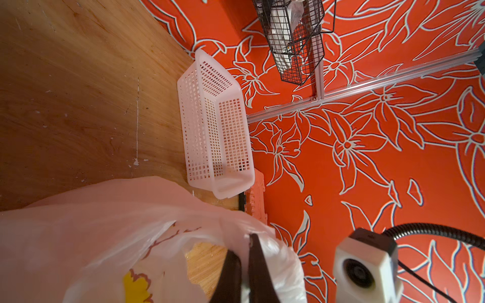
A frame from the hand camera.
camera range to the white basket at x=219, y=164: 592 millimeters
